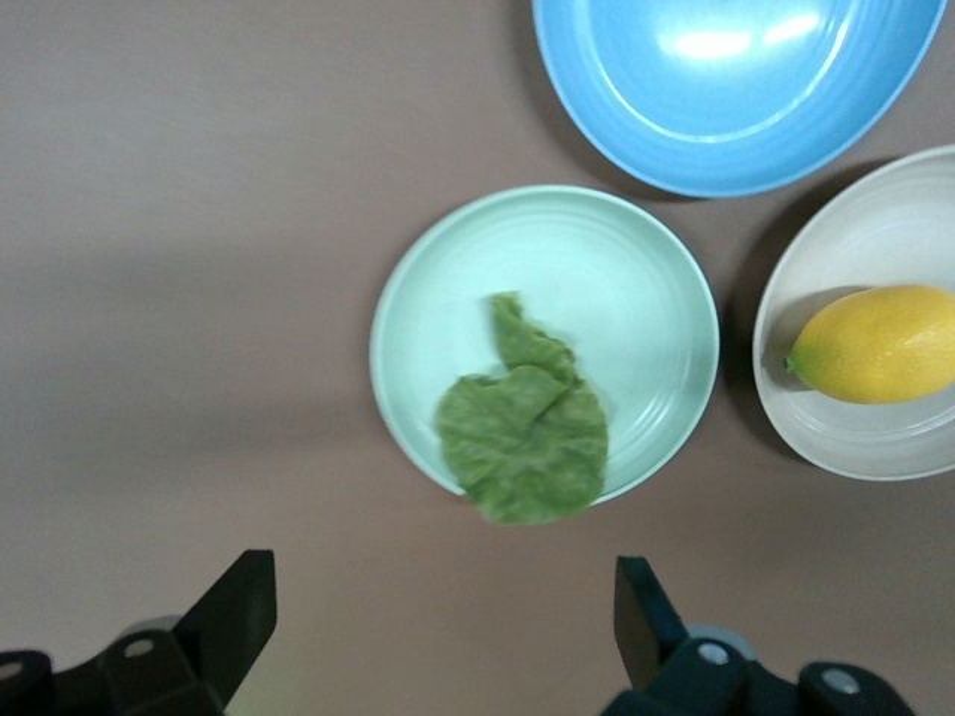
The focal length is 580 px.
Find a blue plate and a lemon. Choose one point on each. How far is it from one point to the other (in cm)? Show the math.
Blue plate: pixel (711, 97), depth ≈ 30.6 cm
Lemon: pixel (881, 346), depth ≈ 29.5 cm
Offset in the image plane ≈ 15.7 cm
Depth offset = 30.6 − 29.5 = 1.1 cm
Distance = √(offset in the image plane² + depth offset²) = √(15.7² + 1.1²) = 15.7 cm
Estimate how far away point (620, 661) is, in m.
0.445
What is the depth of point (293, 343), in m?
0.357
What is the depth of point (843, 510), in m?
0.403
